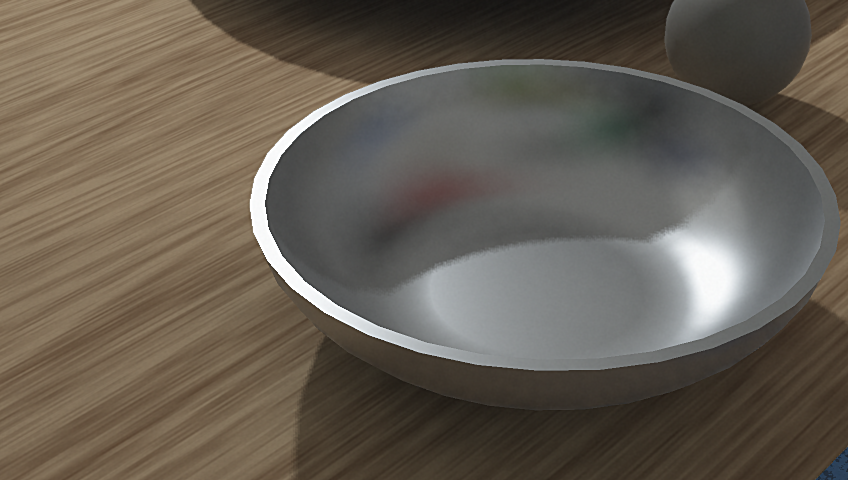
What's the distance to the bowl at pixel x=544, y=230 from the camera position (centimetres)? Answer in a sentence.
Looking through the camera, the bowl at pixel x=544, y=230 is about 30.3 centimeters away.
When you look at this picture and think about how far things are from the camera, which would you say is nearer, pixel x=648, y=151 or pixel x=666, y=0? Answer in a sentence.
From the camera's viewpoint, the closer of pixel x=648, y=151 and pixel x=666, y=0 is pixel x=648, y=151.
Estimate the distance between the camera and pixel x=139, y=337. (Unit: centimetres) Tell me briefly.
Pixel x=139, y=337 lies at roughly 27.8 centimeters from the camera.
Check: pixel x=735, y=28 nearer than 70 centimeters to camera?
yes
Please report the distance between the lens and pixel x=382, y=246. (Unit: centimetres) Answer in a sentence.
Judging by eye, pixel x=382, y=246 is 29.5 centimeters from the camera.
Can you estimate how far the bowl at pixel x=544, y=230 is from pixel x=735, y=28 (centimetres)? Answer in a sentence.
In the real scene, pixel x=735, y=28 and the bowl at pixel x=544, y=230 are separated by 8.0 centimeters, point to point.
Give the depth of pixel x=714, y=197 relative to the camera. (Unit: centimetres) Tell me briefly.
Pixel x=714, y=197 sits 29.7 centimeters from the camera.
